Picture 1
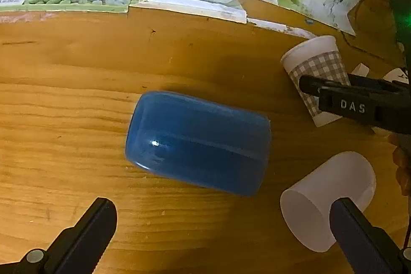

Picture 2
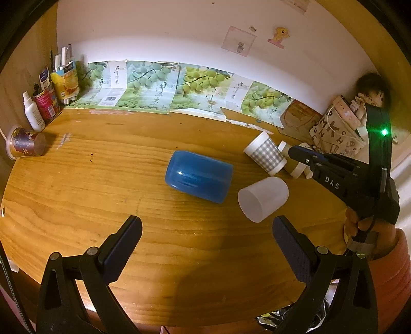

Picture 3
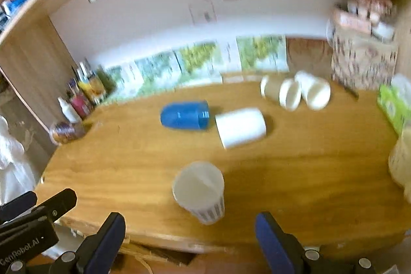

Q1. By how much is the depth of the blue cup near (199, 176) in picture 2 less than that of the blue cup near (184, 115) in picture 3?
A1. 18.8 cm

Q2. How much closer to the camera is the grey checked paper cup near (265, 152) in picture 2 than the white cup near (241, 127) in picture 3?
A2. 6.2 cm

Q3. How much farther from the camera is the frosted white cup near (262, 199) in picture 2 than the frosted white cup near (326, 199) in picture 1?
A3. 5.6 cm

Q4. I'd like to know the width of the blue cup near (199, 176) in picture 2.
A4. 6.7 cm

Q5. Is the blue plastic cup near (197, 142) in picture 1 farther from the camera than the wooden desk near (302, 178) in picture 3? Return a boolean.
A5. False

